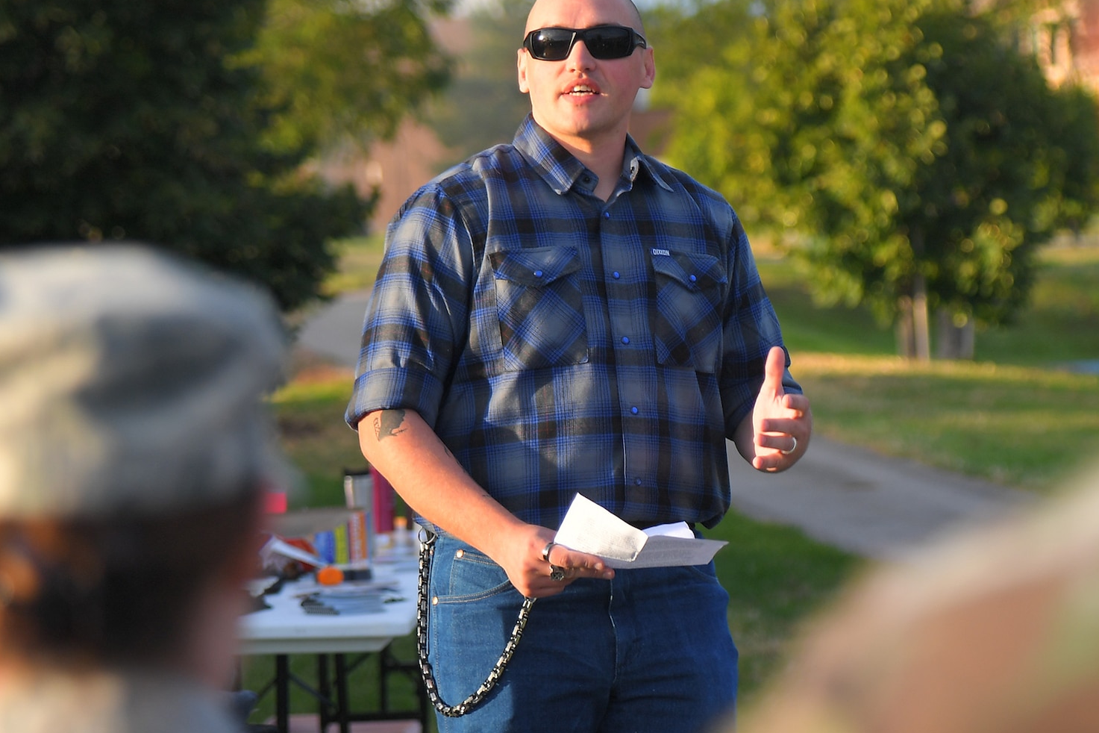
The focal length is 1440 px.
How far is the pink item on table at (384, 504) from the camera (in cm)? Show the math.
Edge pixels: (373, 467), (376, 534)
True size ≈ 28.2 cm
Apparent size = √((376 − 373)² + (534 − 467)²) = 67 px
Depth = focal length × true size ÷ apparent size = 1440 × 28.2 ÷ 67 = 606.1 cm
